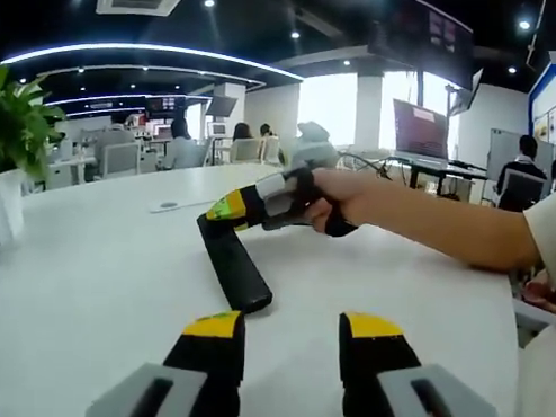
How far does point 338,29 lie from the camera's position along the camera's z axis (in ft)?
9.834

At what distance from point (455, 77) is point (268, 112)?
18.234 ft

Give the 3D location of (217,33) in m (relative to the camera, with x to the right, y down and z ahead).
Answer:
(-1.070, -3.013, 3.171)

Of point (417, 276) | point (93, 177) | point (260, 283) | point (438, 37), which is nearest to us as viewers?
point (260, 283)

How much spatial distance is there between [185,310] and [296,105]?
586.7 centimetres

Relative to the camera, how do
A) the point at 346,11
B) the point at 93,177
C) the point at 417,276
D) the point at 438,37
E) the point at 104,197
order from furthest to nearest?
1. the point at 346,11
2. the point at 93,177
3. the point at 438,37
4. the point at 104,197
5. the point at 417,276

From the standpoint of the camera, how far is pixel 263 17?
9.092ft

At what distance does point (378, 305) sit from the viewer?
196 mm

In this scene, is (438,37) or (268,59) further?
(268,59)

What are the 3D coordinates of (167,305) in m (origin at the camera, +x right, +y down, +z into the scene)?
(-0.102, 0.088, 0.186)

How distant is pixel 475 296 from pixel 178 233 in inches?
16.26

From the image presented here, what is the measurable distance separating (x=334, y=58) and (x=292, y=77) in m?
1.434

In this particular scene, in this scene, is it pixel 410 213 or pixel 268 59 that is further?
pixel 268 59

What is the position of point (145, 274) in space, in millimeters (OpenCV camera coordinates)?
(-149, 73, 229)

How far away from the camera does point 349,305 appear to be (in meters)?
0.198

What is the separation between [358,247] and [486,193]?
114.17 inches

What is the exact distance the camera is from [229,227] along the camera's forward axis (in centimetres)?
28.3

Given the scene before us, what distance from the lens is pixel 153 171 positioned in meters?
2.791

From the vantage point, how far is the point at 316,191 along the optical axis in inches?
11.43

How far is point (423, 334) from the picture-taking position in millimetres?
151

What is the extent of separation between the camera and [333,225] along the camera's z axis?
0.980 ft

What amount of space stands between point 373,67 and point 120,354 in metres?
5.526

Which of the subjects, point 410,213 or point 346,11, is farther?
point 346,11
